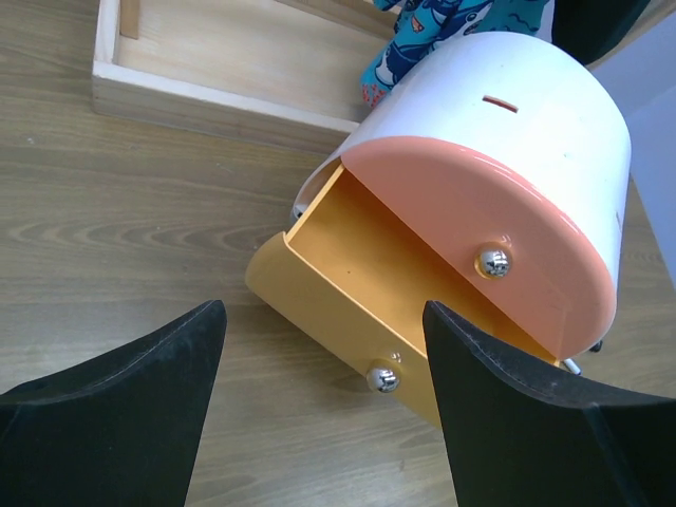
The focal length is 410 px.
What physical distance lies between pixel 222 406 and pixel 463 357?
29.4 cm

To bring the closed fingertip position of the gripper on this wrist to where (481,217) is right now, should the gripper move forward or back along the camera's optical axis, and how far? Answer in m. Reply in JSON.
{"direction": "forward", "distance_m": 0.098}

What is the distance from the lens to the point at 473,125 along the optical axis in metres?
0.240

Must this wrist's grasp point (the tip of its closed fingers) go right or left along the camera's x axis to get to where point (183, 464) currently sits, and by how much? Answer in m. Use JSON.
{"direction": "left", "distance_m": 0.036}

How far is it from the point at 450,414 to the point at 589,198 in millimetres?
189

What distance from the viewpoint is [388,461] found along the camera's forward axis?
0.401m

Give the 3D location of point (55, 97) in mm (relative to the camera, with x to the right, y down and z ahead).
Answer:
(-256, -145, 367)

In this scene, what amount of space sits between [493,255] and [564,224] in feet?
0.136

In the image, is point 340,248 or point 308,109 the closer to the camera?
point 340,248

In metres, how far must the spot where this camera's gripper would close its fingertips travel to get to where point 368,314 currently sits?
0.094

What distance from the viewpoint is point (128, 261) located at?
1.152ft

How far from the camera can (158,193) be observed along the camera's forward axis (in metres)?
0.382

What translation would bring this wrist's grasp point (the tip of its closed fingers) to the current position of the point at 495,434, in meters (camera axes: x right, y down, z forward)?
(0.038, 0.017, -0.066)

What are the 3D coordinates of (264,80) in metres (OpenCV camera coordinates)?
(-0.088, -0.206, 0.478)

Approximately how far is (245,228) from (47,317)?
17.9cm

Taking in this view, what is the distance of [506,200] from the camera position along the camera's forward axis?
0.234 metres

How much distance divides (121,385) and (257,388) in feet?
0.988

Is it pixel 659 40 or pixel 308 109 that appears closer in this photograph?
pixel 308 109

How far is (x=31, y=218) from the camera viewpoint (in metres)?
0.328

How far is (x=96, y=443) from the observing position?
0.238 feet

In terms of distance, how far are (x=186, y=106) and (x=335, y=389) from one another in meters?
0.303

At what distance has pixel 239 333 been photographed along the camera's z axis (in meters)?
0.375

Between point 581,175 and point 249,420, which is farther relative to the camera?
point 249,420

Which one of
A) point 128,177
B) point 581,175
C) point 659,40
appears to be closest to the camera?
point 581,175

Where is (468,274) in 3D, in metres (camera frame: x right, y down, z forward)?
(0.086, 0.010, 0.277)

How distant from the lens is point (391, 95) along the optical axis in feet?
1.040

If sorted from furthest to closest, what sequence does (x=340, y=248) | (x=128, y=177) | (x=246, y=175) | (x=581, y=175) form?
1. (x=246, y=175)
2. (x=128, y=177)
3. (x=340, y=248)
4. (x=581, y=175)
